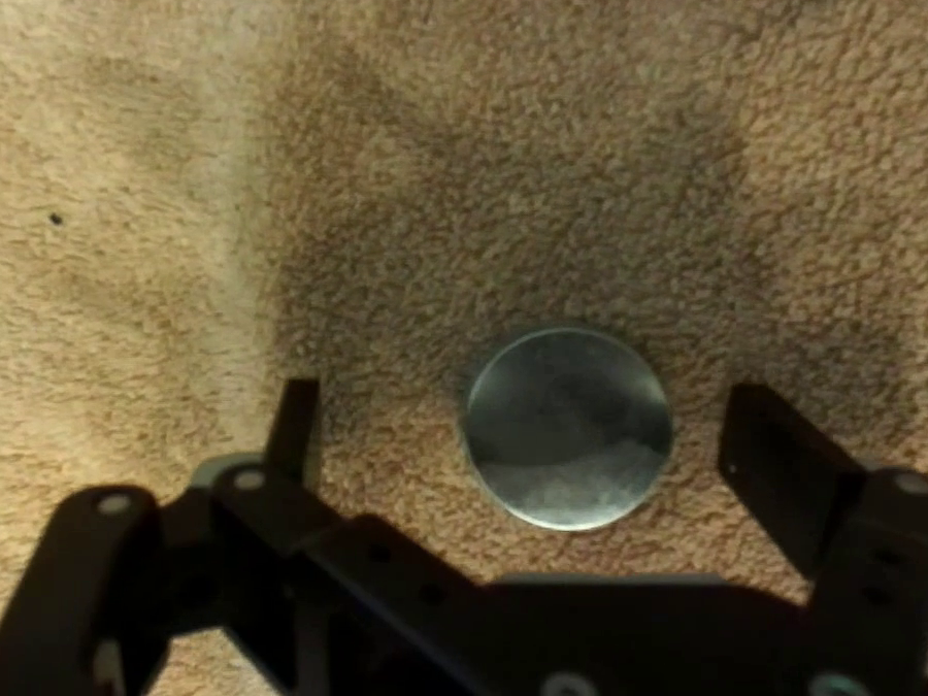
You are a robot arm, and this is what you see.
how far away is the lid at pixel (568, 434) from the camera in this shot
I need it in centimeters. approximately 15.5cm
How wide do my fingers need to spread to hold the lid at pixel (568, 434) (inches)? approximately 1.6in
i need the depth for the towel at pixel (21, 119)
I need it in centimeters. approximately 18.3cm
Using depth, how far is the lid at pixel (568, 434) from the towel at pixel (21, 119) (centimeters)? approximately 14.7cm
